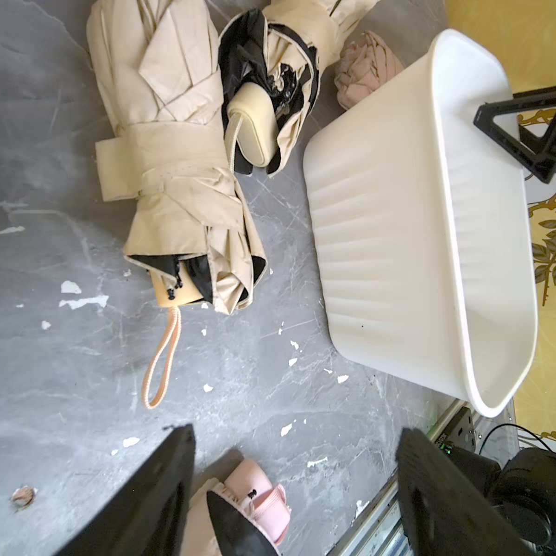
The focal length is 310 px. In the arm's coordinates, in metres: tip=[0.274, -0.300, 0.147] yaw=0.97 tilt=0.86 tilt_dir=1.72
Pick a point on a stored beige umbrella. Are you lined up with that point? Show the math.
Stored beige umbrella: pixel (195, 244)
Where the gripper would land if lowered straight down: (168, 375)
Gap right in the image ≈ 0.003 m
Gap up in the image ≈ 0.068 m
Image right, in the arm's axes = (cos(yaw), sin(yaw)) = (cos(0.97), sin(0.97)) = (0.565, 0.825)
Image up, in the arm's axes = (-sin(yaw), cos(yaw)) = (-0.825, 0.565)
Move = gap right × image right + gap up × image up = 0.003 × (0.565, 0.825) + 0.068 × (-0.825, 0.565) = (-0.054, 0.041) m
Target = tip + move = (0.274, -0.300) + (-0.054, 0.041) = (0.220, -0.259) m
Length of the move = √((-0.054)² + 0.041²) = 0.068 m
Lined up (within 0.02 m)? 0.068 ≥ 0.02, so no
